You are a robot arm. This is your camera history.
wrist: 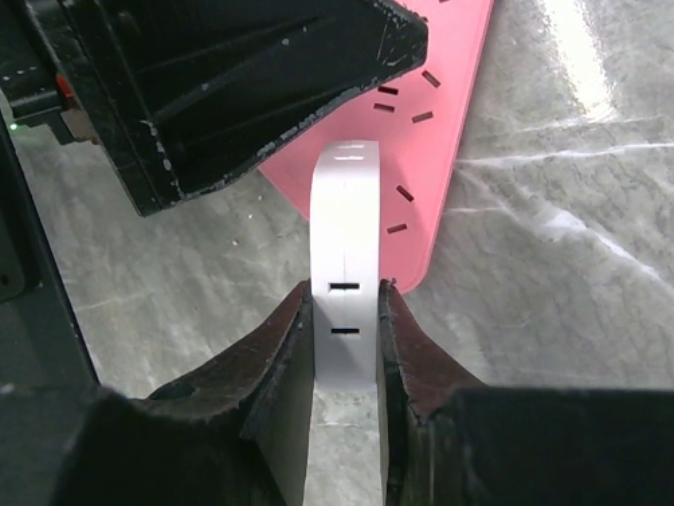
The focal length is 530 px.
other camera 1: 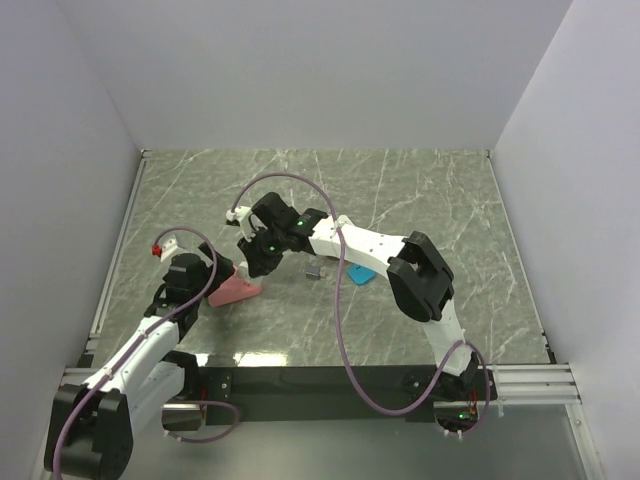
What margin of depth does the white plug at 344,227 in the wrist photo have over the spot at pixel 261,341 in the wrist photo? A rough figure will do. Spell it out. Three centimetres
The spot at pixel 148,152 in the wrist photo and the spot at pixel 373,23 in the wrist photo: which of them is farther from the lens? The spot at pixel 373,23 in the wrist photo
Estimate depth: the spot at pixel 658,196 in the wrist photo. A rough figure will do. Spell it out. Nineteen centimetres
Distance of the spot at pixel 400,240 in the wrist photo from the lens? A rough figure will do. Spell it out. Twenty centimetres
